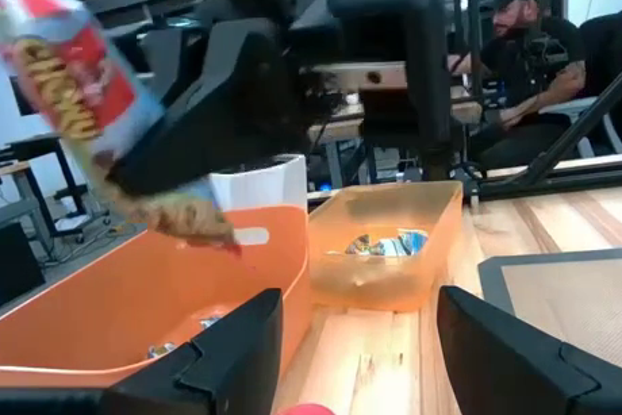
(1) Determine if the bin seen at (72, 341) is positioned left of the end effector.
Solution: Yep.
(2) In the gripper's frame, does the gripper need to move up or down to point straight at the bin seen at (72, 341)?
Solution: Down.
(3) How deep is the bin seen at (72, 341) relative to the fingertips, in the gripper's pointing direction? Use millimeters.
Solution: Approx. 221 millimeters.
